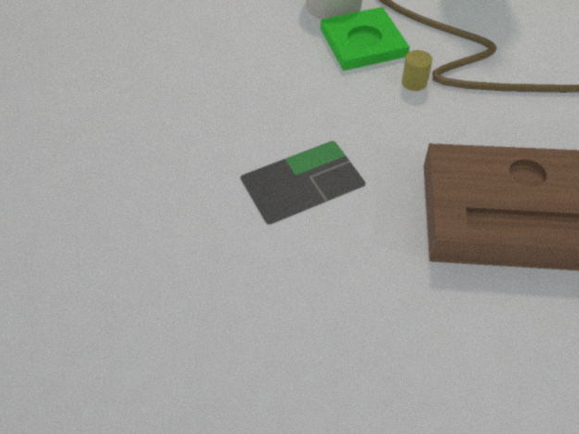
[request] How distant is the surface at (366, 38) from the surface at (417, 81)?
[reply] 79 millimetres
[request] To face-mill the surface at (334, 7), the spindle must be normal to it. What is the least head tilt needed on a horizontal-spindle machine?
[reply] 3 deg
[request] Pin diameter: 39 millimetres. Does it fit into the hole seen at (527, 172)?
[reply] no
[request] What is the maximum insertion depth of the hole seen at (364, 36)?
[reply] 6 millimetres
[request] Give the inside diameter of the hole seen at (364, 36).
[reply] 32 millimetres
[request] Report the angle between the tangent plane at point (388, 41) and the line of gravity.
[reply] 90 deg
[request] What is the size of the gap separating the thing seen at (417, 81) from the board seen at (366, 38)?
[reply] 23 millimetres
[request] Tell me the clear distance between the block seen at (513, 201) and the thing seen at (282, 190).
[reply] 45 millimetres
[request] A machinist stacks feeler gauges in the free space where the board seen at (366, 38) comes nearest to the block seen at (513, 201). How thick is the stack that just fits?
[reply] 128 millimetres
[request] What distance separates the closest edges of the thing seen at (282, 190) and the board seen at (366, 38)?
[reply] 89 millimetres
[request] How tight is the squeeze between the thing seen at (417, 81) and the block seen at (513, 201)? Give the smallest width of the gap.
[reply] 88 millimetres
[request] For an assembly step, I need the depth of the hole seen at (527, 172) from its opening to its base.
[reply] 6 millimetres
